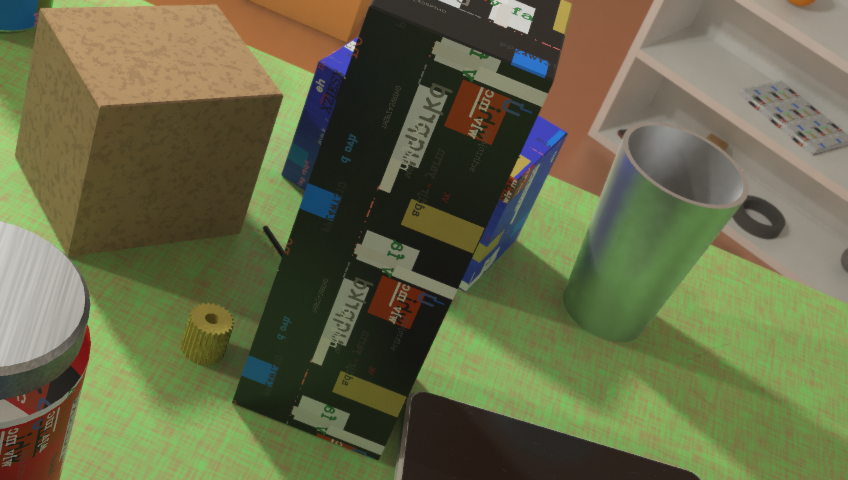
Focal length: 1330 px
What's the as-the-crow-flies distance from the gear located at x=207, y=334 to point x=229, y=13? about 208.3 cm
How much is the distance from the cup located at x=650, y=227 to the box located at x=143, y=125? about 25.7 cm
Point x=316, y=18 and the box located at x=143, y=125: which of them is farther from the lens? point x=316, y=18
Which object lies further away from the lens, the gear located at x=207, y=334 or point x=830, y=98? point x=830, y=98
